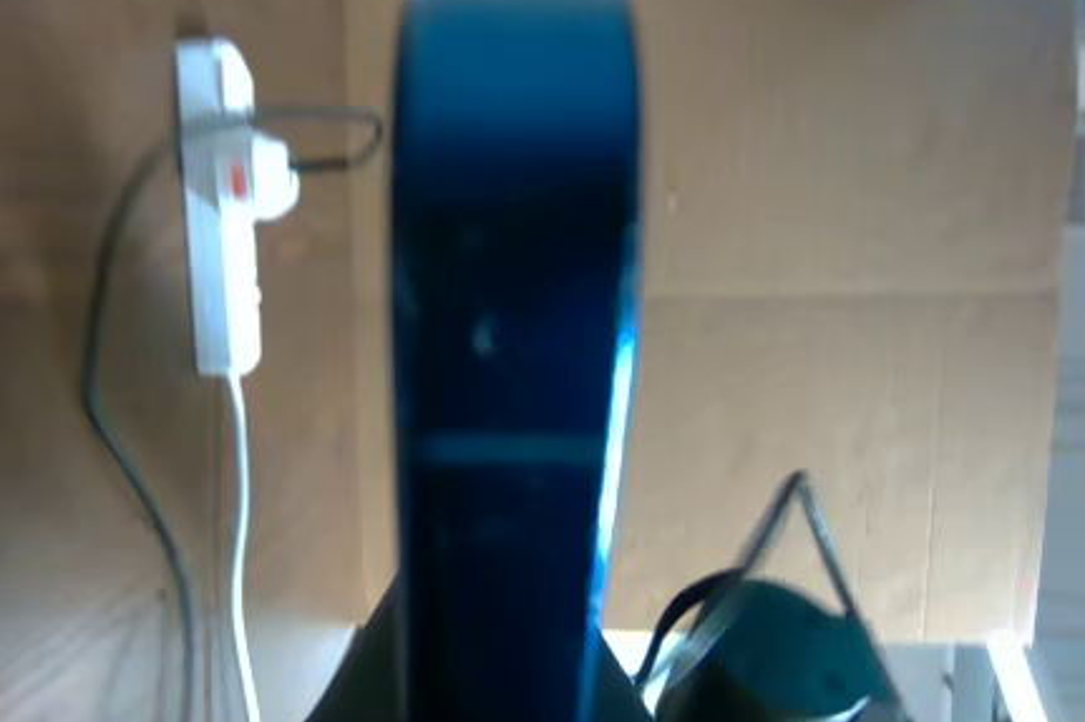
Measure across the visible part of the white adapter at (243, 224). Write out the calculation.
Real size ≈ 21.0 cm
Opposite edges: (232, 46), (252, 368)
Size in the image = √((252 - 232)² + (368 - 46)²) = 323 px
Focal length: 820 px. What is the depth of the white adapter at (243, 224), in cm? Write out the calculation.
Depth = focal length × real size / size in the image = 820 × 21.0 / 323 = 53.3 cm
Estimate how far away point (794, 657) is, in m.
0.278
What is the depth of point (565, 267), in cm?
4.7
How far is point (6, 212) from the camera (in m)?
0.338
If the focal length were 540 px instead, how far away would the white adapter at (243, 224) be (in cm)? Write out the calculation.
Depth = focal length × real size / size in the image = 540 × 21.0 / 323 = 35.1 cm
